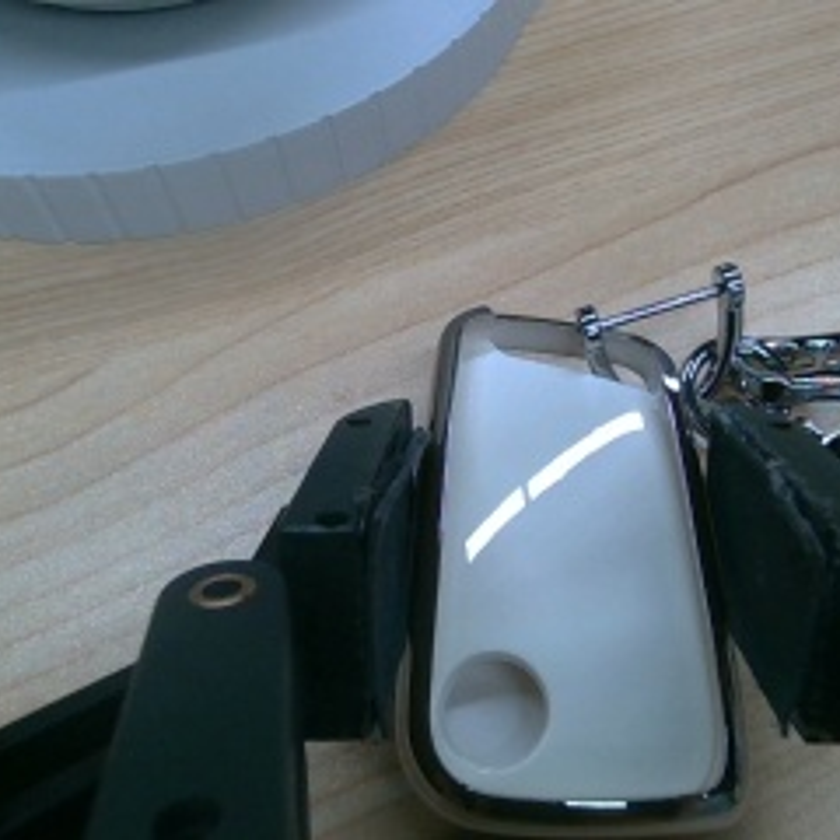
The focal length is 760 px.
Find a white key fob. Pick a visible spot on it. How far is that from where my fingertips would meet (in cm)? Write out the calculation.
Where the fingertips would meet: at (551, 471), depth ≈ 11.4 cm
White key fob: at (565, 729), depth ≈ 7.5 cm
Forward = object depth − fingertip depth = 7.5 − 11.4 = -3.9 cm
Right of the fingertips ≈ -0.2 cm
Down from the fingertips ≈ 2.3 cm
Straight-line distance = √(forward² + right² + down²) = √((-3.9)² + (-0.2)² + 2.3²) = 4.5 cm
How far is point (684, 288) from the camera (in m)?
0.132
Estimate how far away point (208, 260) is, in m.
0.135
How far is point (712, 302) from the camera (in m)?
0.131
